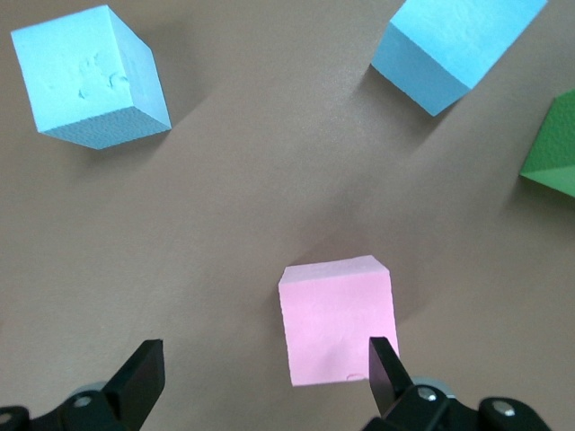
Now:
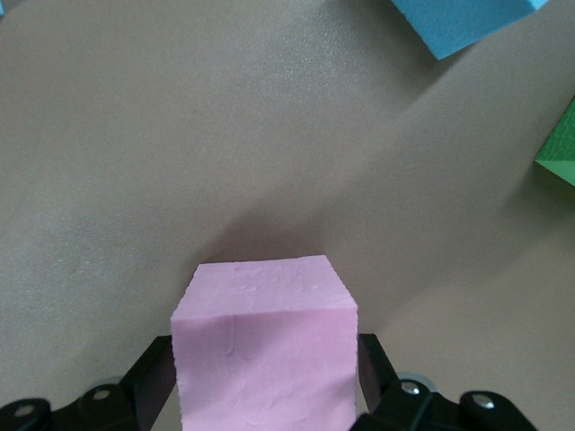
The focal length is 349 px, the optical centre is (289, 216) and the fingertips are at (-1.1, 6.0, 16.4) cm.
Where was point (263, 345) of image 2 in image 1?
[333, 298]
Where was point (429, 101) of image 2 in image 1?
[431, 143]
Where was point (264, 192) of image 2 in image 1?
[325, 215]
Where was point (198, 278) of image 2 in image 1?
[288, 271]
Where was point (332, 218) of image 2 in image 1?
[374, 229]
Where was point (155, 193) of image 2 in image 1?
[255, 222]
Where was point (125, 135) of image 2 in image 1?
[236, 187]
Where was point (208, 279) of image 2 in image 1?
[295, 271]
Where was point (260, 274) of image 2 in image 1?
[328, 266]
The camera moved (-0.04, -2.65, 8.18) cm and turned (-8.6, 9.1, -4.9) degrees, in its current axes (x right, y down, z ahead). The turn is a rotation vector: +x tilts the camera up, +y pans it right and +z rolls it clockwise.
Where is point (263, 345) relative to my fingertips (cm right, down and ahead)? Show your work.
Same point in image 1: (333, 298)
Lens distortion: small
With the camera's turn undone = (333, 298) rotated by (8.6, -9.1, 4.9) degrees = (272, 245)
Shift in y = 245 - 345 = -100 px
Pixels from centre = 245 - 216 = 29 px
Depth = (focal length · move down - pixels from centre · move ahead) / shift = (349 · (-2.65) - 29 · 8.18) / (-100) = (-924.85 - 237.22) / (-100) = -1162.07 / (-100) = 11.6 cm
Right of the camera = (x - centre x) · depth / focal length = (263 - 289) · 11.6 / 349 = -0.9 cm
Down from the camera = (y - centre y) · depth / focal length = (345 - 216) · 11.6 / 349 = 4.3 cm
Offset = (right, down, depth) - fingertips = (-0.9, 4.3, 11.6) - (-1.1, 6.0, 16.4) = (0.2, -1.7, -4.8) cm
Would closing now pinch that exact spot? no
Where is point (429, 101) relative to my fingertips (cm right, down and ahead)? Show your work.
Same point in image 1: (431, 143)
Lens distortion: small
With the camera's turn undone = (431, 143) rotated by (8.6, -9.1, 4.9) degrees = (382, 102)
Shift in x = 382 - 429 = -47 px
Pixels from centre = 382 - 289 = 93 px
Depth = (focal length · move right - pixels from centre · move ahead) / shift = (349 · (-0.04) - 93 · 8.18) / (-47) = (-13.96 - 760.74) / (-47) = -774.7 / (-47) = 16.5 cm
Right of the camera = (x - centre x) · depth / focal length = (429 - 289) · 16.5 / 349 = 6.6 cm
Down from the camera = (y - centre y) · depth / focal length = (101 - 216) · 16.5 / 349 = -5.4 cm
Offset = (right, down, depth) - fingertips = (6.6, -5.4, 16.5) - (-1.1, 6.0, 16.4) = (7.7, -11.4, 0.1) cm
Would closing now pinch that exact spot? no
